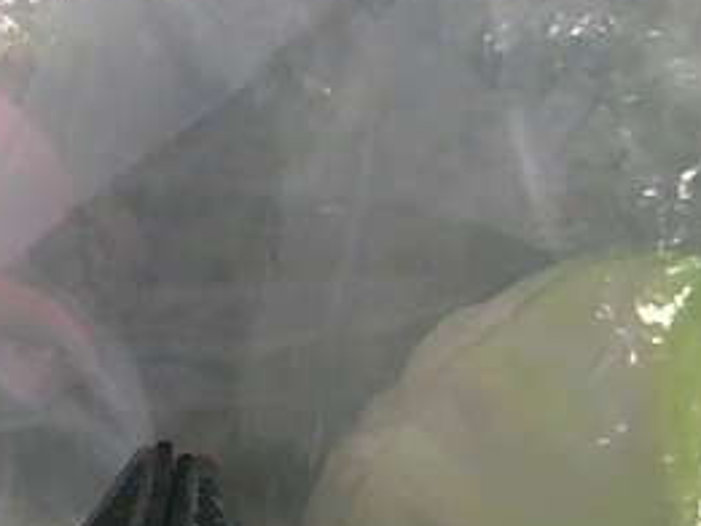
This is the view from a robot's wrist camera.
Which is further off, point (x=672, y=205) or point (x=38, y=52)?
(1) point (x=38, y=52) (2) point (x=672, y=205)
2
From where this photo was taken, how far away is point (x=205, y=92)?
(1) 26.5 cm (2) 14.5 cm
2
Give the depth of point (x=675, y=140) relative to the camera.
(1) 11.1 cm (2) 16.0 cm
2
How far is point (x=205, y=92) from point (x=38, y=52)?
(1) 2.3 cm (2) 5.0 cm (3) 1.1 cm (4) 0.5 cm
1
For the log: distance between point (x=173, y=170) and point (x=675, y=140)?
(1) 7.3 cm (2) 3.4 cm (3) 15.7 cm (4) 1.6 cm
1
